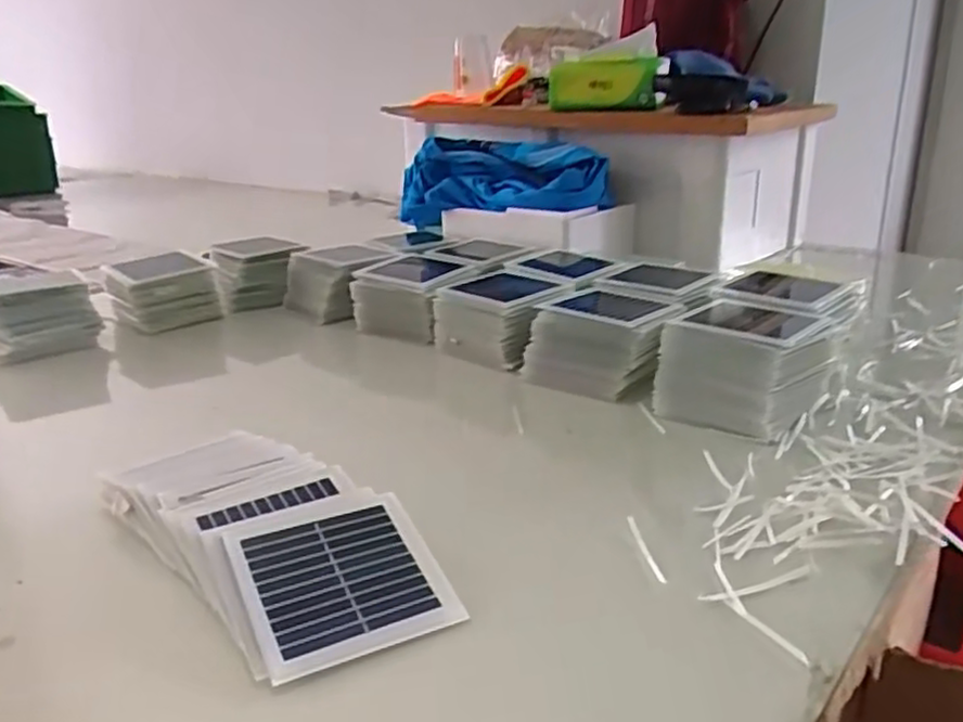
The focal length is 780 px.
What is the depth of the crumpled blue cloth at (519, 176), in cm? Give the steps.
Endpoints: (401, 187), (609, 163)
True span: about 27.1 cm
Span in pixels = sqrt((609 - 401)^2 + (187 - 163)^2) = 209 px
Distance = focal length * true span / span in pixels = 780 * 27.1 / 209 = 101.1 cm
